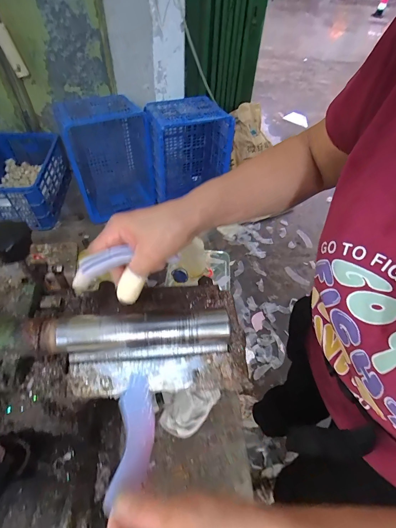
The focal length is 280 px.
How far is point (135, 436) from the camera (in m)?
0.250
